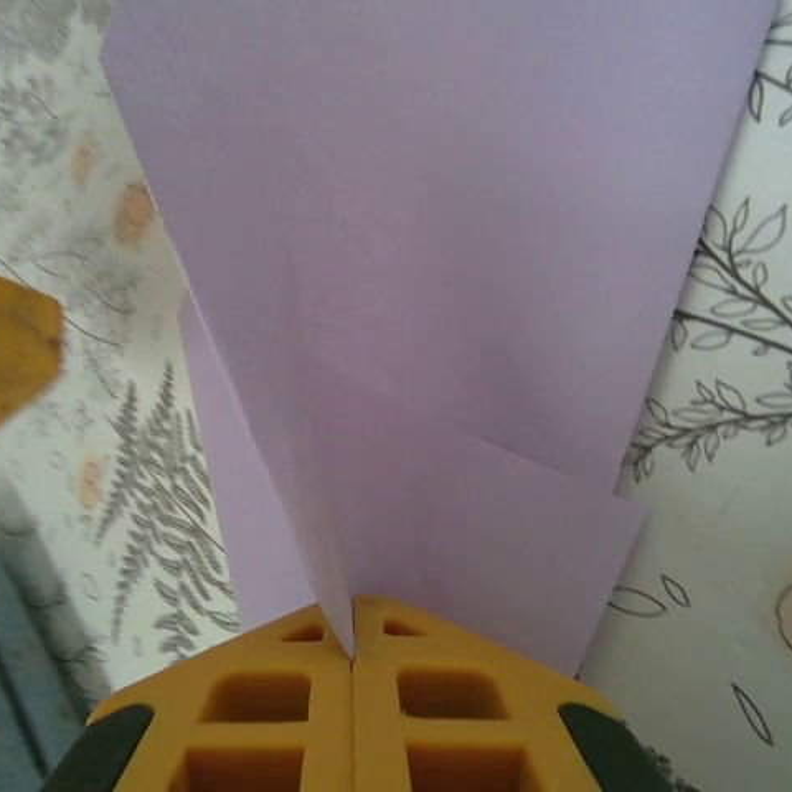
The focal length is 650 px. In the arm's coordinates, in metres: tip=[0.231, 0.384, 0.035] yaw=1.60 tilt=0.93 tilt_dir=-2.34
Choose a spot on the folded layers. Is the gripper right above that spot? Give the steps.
Folded layers: at (447, 248)
Spot straight below the gripper: (419, 616)
Error right in the image: about 0.007 m
Error up in the image: about 0.061 m
Image right, in the arm's axes = (cos(yaw), sin(yaw)) = (cos(1.60), sin(1.60)) = (-0.029, 1.000)
Image up, in the arm's axes = (-sin(yaw), cos(yaw)) = (-1.000, -0.029)
Move = error right * image right + error up * image up = 0.007 * (-0.029, 1.000) + 0.061 * (-1.000, -0.029) = (-0.061, 0.005) m
Target = tip + move = (0.231, 0.384) + (-0.061, 0.005) = (0.170, 0.389) m
Distance to move = sqrt((-0.061)^2 + 0.005^2) = 0.061 m
Lined up (within 0.02 m)? 0.061 >= 0.02, so no
